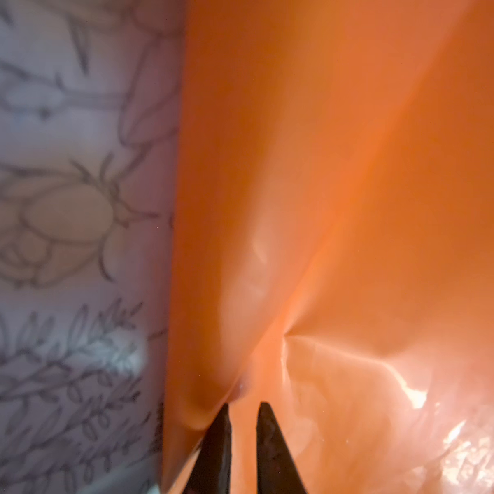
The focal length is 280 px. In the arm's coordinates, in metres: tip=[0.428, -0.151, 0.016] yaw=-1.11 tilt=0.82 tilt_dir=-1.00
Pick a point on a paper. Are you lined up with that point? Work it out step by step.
Paper: at (22, 98)
Spot straight below the gripper: (234, 410)
Error right in the image ≈ -0.039 m
Error up in the image ≈ 0.088 m
Image right, in the arm's axes = (cos(yaw), sin(yaw)) = (cos(-1.11), sin(-1.11)) = (0.445, -0.896)
Image up, in the arm's axes = (-sin(yaw), cos(yaw)) = (0.896, 0.445)
Move = error right × image right + error up × image up = -0.039 × (0.445, -0.896) + 0.088 × (0.896, 0.445) = (0.061, 0.074) m
New position = tip + move = (0.428, -0.151) + (0.061, 0.074) = (0.489, -0.077) m
Length of the move = √(0.061² + 0.074²) = 0.096 m
Lined up (within 0.02 m)? 0.096 ≥ 0.02, so no
